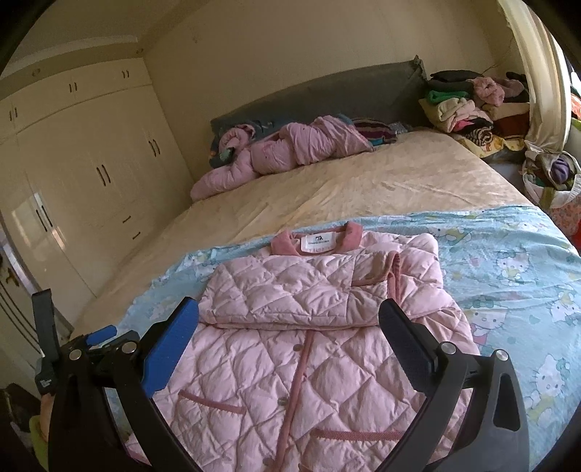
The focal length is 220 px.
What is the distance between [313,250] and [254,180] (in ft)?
3.699

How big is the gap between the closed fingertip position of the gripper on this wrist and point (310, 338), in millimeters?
252

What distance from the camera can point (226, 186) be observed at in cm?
153.8

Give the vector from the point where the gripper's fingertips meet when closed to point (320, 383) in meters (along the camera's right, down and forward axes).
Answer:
(0.042, 0.165, 0.134)

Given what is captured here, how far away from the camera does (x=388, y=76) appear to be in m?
1.366

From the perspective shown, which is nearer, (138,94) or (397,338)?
(397,338)

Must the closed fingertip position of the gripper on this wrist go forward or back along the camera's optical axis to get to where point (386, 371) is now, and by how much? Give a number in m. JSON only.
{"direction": "forward", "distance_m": 0.113}

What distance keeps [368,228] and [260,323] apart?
0.375m

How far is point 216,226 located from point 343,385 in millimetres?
952

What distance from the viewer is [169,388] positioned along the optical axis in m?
0.301

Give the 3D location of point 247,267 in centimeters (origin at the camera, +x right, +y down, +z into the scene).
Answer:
(-9.6, 6.4, 50.4)

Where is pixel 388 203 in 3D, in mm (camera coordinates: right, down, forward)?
(325, -118, 675)

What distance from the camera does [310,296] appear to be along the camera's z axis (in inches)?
14.36

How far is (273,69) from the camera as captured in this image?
1717 millimetres

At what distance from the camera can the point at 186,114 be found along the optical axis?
2203mm

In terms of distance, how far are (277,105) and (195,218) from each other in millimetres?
1311

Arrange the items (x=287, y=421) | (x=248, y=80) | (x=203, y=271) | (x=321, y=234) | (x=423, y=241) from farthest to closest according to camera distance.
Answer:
(x=248, y=80) > (x=203, y=271) > (x=321, y=234) > (x=423, y=241) > (x=287, y=421)

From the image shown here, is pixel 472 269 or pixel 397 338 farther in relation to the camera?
pixel 472 269

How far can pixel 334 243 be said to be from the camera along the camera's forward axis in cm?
54.8

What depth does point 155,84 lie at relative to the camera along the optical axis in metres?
2.033

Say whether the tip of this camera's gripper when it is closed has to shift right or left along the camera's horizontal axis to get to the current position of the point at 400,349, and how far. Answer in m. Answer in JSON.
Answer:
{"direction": "right", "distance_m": 0.047}

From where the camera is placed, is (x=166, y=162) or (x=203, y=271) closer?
(x=203, y=271)

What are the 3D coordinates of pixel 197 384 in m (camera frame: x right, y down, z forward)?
(-0.161, 0.255, 0.307)

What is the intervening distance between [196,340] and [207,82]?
2586mm

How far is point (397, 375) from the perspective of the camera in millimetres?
230

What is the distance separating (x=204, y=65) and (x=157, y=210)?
5.774 feet

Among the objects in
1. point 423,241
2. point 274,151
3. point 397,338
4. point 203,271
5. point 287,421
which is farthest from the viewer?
point 274,151
